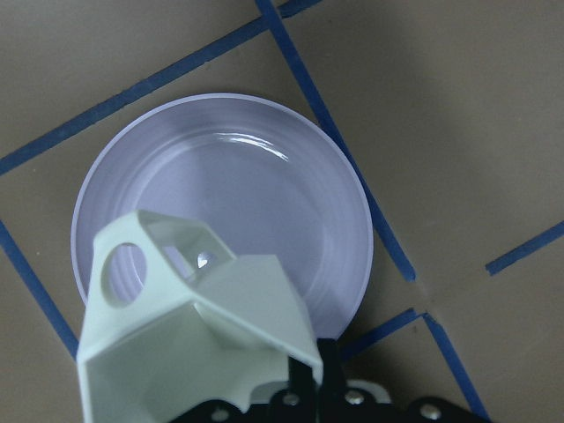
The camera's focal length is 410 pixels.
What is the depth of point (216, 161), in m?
0.275
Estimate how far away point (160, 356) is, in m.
0.171
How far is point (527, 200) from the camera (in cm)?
29.7
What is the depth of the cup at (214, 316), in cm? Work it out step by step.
True size ≈ 9.2 cm
Endpoints: (85, 316), (307, 316)
Size in the image = 307 − 85 = 222 px
Distance from the camera = focal length × true size ÷ size in the image = 410 × 9.2 ÷ 222 = 17.0 cm
